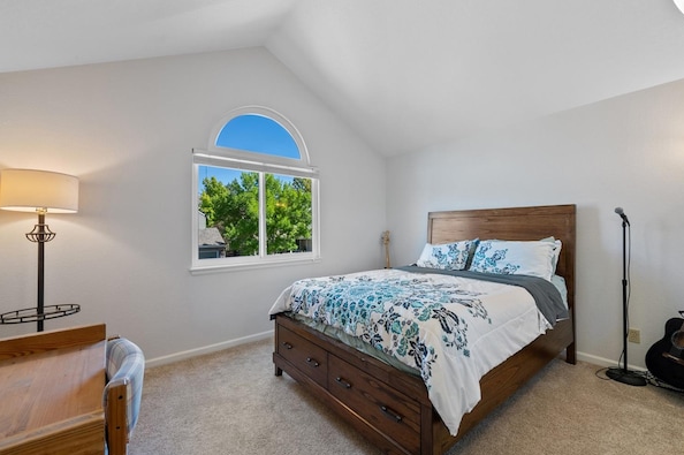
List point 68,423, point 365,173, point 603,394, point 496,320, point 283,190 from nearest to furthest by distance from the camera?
point 68,423 < point 496,320 < point 603,394 < point 283,190 < point 365,173

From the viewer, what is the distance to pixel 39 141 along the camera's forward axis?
2.30 metres

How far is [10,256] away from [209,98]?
6.65ft

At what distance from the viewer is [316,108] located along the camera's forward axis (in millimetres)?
3877

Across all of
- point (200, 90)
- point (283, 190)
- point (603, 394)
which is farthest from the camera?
point (283, 190)

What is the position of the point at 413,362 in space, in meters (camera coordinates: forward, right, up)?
(1.42, 0.35, -0.65)

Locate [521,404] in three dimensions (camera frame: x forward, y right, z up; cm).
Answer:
(199, 122, -121)

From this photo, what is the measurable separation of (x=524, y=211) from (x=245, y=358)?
3.13 metres

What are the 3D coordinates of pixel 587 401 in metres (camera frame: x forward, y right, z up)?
(2.01, 1.71, -1.20)

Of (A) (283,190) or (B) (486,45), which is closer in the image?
(B) (486,45)

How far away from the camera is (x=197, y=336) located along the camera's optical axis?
2947mm

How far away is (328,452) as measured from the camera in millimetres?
1632

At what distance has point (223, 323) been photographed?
3.11m

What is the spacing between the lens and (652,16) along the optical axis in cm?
189

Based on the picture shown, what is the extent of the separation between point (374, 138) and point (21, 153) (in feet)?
11.6

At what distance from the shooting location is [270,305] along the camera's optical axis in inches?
134

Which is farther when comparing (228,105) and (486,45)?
(228,105)

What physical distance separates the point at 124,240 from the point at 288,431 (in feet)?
6.83

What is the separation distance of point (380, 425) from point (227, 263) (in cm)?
227

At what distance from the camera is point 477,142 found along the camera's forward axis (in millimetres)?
3499

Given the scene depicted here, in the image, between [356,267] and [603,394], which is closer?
[603,394]

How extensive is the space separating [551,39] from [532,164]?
117 cm

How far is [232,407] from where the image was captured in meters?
2.07
